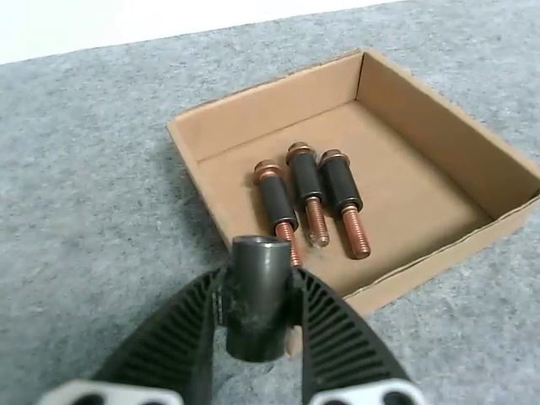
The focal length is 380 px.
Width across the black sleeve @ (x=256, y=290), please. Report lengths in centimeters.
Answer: 2.1 cm.
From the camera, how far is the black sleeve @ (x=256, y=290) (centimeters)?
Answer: 10.8 cm.
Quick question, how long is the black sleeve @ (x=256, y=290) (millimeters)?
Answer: 36 mm.
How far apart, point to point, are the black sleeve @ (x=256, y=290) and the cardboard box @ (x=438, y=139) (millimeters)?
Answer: 185 mm.
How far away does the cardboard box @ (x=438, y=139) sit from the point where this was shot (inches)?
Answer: 9.6 in.
